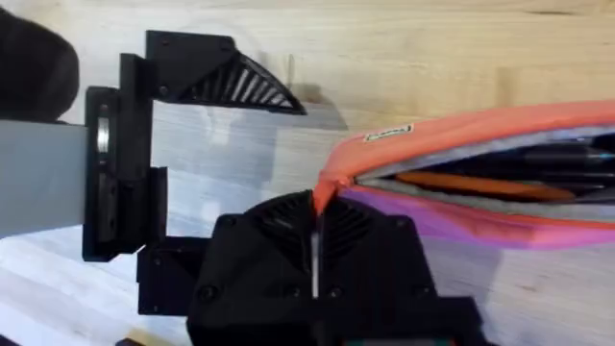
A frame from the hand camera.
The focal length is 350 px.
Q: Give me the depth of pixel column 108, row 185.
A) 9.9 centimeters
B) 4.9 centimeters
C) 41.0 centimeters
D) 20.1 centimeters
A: D
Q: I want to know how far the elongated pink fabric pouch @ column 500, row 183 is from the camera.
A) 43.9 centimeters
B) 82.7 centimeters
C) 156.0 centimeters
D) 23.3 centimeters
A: D
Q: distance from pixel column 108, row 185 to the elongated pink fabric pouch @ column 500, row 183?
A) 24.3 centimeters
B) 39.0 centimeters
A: A
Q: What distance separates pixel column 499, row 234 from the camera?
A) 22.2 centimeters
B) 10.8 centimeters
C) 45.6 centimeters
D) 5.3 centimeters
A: A
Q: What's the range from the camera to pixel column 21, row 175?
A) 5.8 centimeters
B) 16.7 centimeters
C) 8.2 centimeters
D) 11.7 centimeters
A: B
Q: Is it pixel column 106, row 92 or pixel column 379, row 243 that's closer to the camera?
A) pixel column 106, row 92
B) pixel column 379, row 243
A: B
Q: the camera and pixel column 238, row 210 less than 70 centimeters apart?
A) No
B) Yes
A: B
